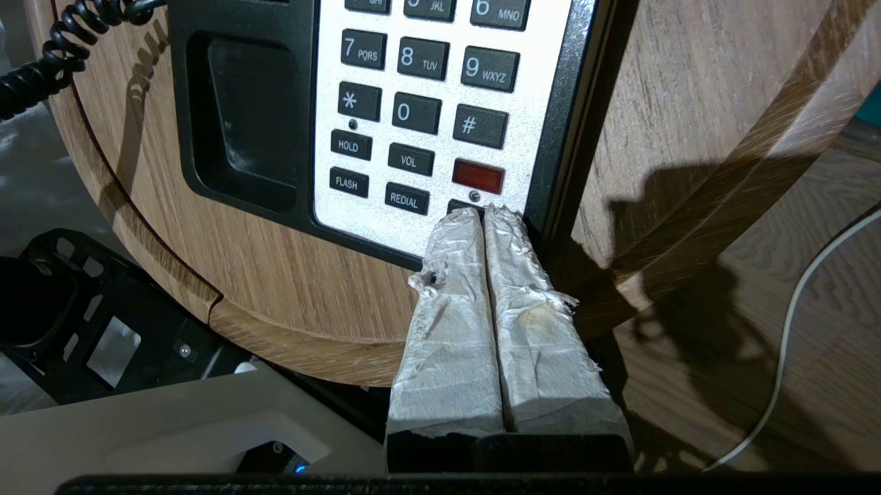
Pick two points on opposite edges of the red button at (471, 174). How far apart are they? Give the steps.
Actual size ≈ 1.5 cm
Endpoints: (454, 170), (502, 182)
Apparent size = √((502 - 454)² + (182 - 170)²) = 49 px
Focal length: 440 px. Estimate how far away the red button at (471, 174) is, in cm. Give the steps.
Distance = focal length × actual size / apparent size = 440 × 1.5 / 49 = 13.5 cm
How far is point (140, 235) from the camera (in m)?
0.25
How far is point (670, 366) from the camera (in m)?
0.71
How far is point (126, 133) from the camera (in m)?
0.24
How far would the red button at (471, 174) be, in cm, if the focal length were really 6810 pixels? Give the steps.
Distance = focal length × actual size / apparent size = 6810 × 1.5 / 49 = 208.5 cm
